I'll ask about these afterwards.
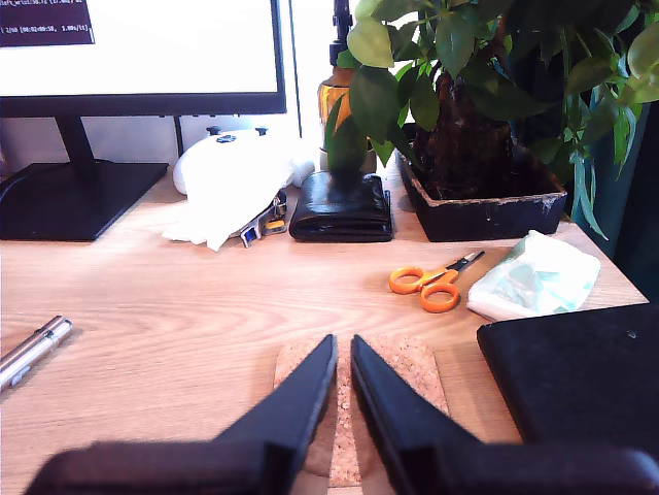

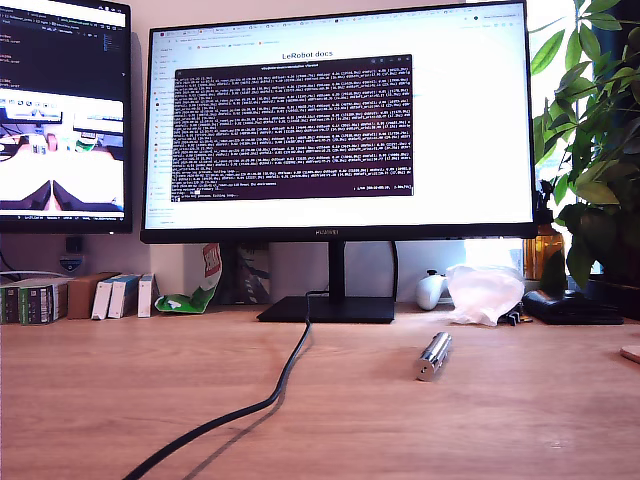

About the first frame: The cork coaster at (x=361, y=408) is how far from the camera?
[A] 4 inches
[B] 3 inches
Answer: A
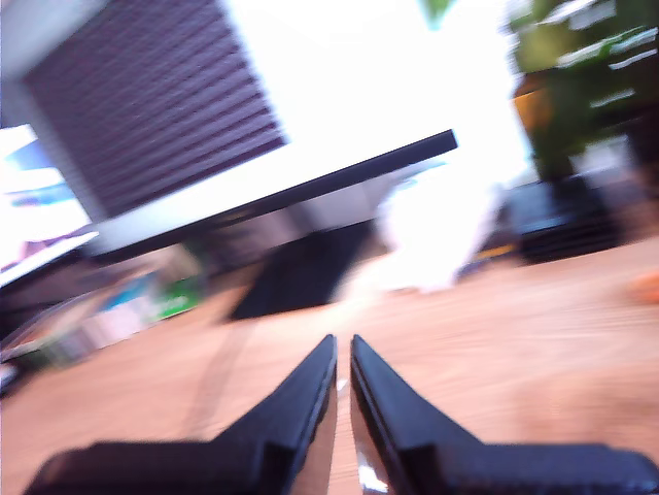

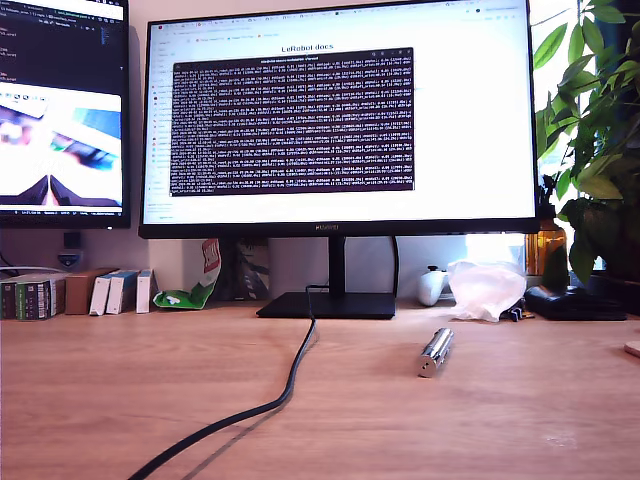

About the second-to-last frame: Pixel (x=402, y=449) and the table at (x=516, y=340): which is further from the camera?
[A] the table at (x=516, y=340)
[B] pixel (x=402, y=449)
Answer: A
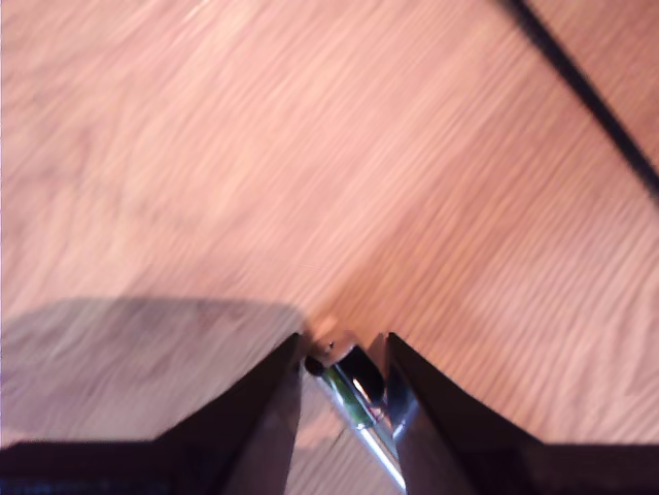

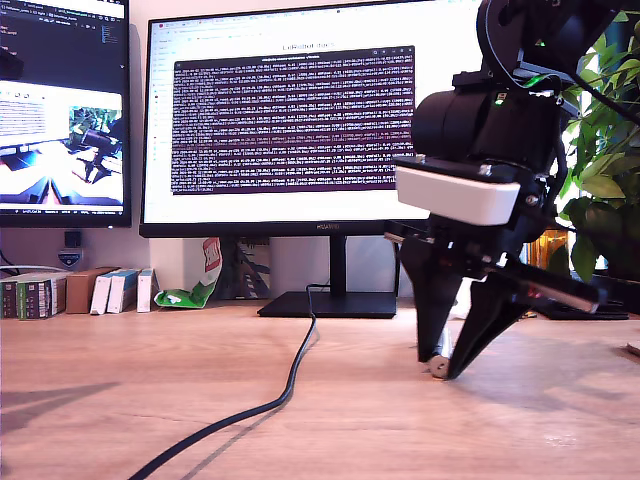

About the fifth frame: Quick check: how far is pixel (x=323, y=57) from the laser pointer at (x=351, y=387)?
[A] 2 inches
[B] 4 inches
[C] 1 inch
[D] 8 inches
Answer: B
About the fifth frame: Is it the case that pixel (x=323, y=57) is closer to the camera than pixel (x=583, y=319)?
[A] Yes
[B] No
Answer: A
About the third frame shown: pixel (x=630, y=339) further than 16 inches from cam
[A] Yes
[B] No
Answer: B
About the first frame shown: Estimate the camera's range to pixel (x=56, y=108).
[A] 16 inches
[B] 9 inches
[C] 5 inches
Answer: A
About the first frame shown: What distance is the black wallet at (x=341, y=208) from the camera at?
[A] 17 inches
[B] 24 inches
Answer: A
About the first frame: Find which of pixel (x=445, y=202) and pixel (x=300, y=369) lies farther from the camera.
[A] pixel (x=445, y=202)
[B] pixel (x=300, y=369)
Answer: A
